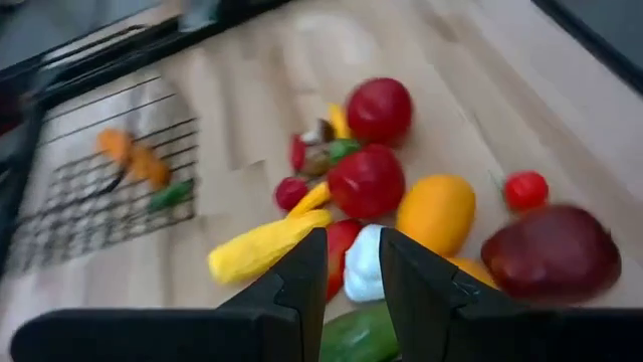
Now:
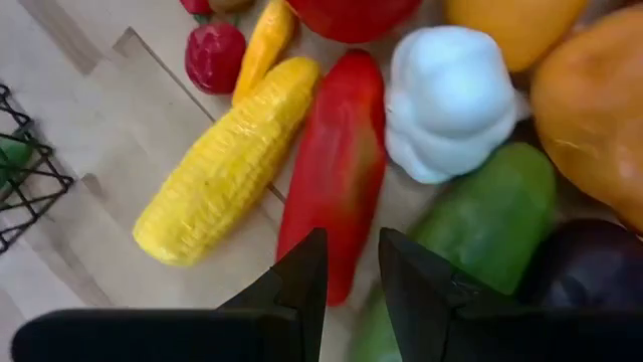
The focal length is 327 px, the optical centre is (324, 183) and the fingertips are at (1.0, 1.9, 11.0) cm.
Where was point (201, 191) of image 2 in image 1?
[248, 249]
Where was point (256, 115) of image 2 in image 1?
[291, 228]
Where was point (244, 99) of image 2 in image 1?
[292, 217]
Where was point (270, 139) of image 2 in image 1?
[291, 241]
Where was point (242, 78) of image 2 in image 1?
[297, 207]
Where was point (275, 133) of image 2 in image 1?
[295, 240]
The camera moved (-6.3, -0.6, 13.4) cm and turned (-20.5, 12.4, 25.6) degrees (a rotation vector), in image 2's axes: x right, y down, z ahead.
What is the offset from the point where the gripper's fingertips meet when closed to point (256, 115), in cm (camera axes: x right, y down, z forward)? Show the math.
Match in image 1: (291, 228)
Lens distortion: small
Without the rotation = (291, 228) rotated by (20.5, -12.4, -25.6) degrees = (216, 139)
Parallax in x = 216 - 256 = -40 px
Pixels from centre = 216 - 324 = -108 px
Depth = (focal length * move right - pixels from centre * move ahead) / parallax = (327 * (-6.3) - (-108) * 13.4) / (-40) = (-2060.1 - (-1447.2)) / (-40) = -612.9 / (-40) = 15.3 cm
Right of the camera = (x - centre x) * depth / focal length = (256 - 324) * 15.3 / 327 = -3.2 cm
Down from the camera = (y - centre y) * depth / focal length = (115 - 183) * 15.3 / 327 = -3.2 cm
Offset = (right, down, depth) - fingertips = (-3.2, -3.2, 15.3) - (1.0, 1.9, 11.0) = (-4.2, -5.1, 4.3) cm
Between the fingers? no
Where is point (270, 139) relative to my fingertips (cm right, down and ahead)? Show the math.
Match in image 1: (291, 241)
Lens distortion: small
Without the rotation = (291, 241) rotated by (20.5, -12.4, -25.6) degrees = (222, 151)
Parallax in x = 222 - 270 = -48 px
Pixels from centre = 222 - 324 = -102 px
Depth = (focal length * move right - pixels from centre * move ahead) / parallax = (327 * (-6.3) - (-102) * 13.4) / (-48) = (-2060.1 - (-1366.8)) / (-48) = -693.3 / (-48) = 14.4 cm
Right of the camera = (x - centre x) * depth / focal length = (270 - 324) * 14.4 / 327 = -2.4 cm
Down from the camera = (y - centre y) * depth / focal length = (139 - 183) * 14.4 / 327 = -1.9 cm
Offset = (right, down, depth) - fingertips = (-2.4, -1.9, 14.4) - (1.0, 1.9, 11.0) = (-3.4, -3.8, 3.4) cm
Between the fingers? no
